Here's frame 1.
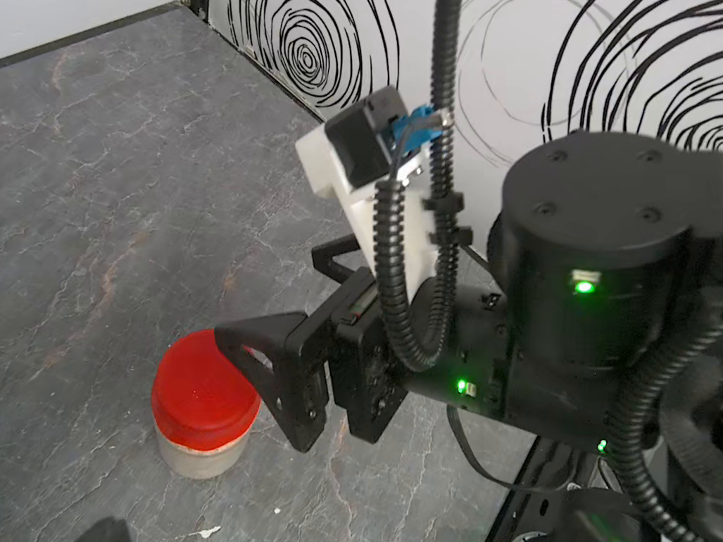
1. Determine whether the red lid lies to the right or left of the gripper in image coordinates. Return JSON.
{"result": "left"}
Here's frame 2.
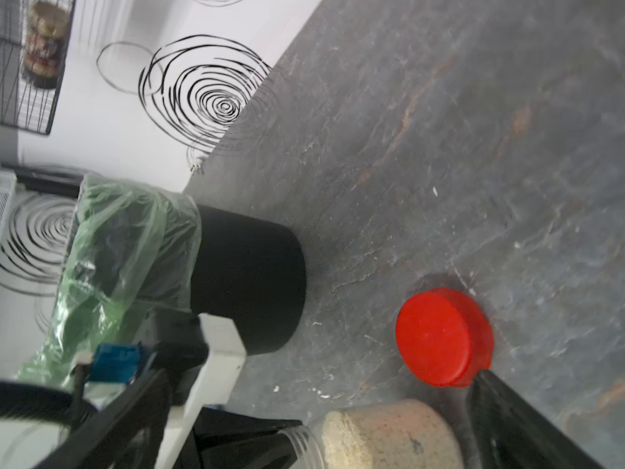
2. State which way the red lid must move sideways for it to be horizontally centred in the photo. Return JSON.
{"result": "left"}
